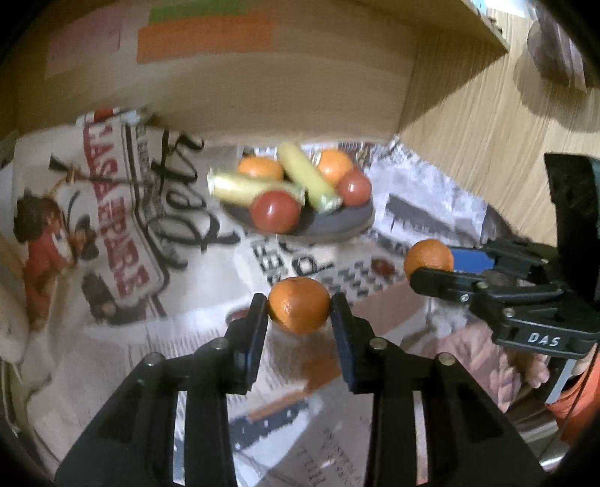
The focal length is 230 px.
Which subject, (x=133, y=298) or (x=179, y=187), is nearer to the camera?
(x=133, y=298)

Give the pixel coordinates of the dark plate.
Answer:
(338, 223)

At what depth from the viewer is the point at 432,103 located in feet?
1.148

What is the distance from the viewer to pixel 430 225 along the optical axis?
1.020 feet

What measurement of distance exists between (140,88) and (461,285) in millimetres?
425

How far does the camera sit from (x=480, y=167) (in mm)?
303

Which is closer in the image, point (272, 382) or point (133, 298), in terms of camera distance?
point (272, 382)

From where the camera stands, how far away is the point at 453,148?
0.344 meters

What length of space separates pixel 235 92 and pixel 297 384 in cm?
38.1

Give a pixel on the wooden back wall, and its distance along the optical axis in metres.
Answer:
(263, 93), 0.314 metres

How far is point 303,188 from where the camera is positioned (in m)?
0.256

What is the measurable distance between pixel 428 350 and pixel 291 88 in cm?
40.7

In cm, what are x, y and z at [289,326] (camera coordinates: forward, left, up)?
(10.8, 0.5, -4.2)

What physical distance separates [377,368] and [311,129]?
0.414 metres

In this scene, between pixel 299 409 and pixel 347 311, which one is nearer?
pixel 347 311

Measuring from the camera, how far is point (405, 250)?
26.4cm

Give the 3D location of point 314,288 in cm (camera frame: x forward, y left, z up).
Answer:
(11.7, -0.7, -2.4)

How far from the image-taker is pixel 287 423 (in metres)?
0.116

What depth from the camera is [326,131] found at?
0.410 metres
